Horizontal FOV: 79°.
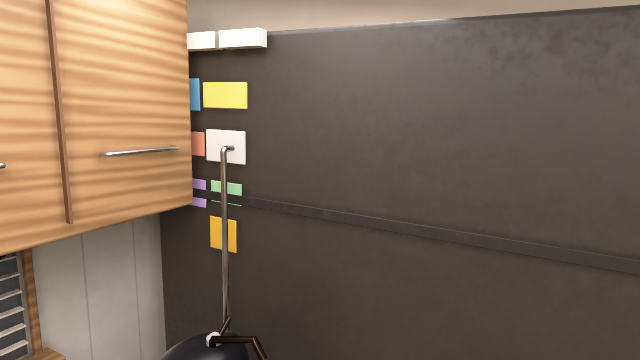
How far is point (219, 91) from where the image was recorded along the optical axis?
1.531 m

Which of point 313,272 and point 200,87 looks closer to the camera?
point 313,272

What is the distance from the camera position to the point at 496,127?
110.3cm

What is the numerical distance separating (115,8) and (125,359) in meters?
1.619

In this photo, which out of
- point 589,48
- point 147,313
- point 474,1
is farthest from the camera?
point 147,313

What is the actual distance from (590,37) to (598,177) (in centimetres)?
35.3

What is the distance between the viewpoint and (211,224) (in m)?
1.659

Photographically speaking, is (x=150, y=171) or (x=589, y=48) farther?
(x=150, y=171)

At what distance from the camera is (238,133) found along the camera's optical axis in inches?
59.81

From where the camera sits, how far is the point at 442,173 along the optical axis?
1.192 m

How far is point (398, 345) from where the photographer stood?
134.8 cm

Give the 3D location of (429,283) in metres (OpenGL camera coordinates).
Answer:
(0.353, -0.334, -1.263)

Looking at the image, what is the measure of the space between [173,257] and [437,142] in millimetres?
1301

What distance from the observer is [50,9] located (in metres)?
1.060

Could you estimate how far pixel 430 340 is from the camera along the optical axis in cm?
129.1

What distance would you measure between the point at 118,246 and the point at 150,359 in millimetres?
686

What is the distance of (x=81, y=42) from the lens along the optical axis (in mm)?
1161

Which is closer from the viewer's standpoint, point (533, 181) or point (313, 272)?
point (533, 181)

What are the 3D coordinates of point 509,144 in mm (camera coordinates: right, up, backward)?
(530, 99, -1095)

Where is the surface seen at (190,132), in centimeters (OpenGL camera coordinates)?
(-52.2, 19.2, -158.0)

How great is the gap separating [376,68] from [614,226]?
0.783 metres

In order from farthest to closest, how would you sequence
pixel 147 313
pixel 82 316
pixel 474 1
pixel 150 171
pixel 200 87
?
1. pixel 147 313
2. pixel 82 316
3. pixel 200 87
4. pixel 150 171
5. pixel 474 1

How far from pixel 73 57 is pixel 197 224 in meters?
0.812
